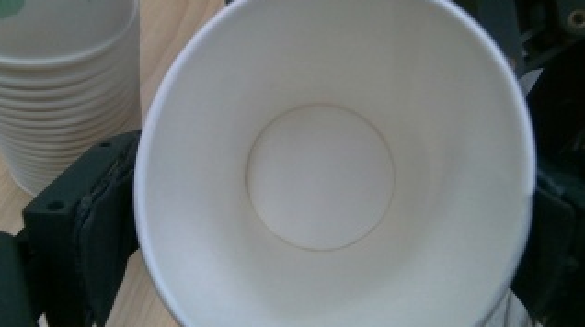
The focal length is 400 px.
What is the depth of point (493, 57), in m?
0.071
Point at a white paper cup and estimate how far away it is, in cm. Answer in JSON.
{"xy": [335, 162], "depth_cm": 13.0}
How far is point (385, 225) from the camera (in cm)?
11.7
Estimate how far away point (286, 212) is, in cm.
13.3
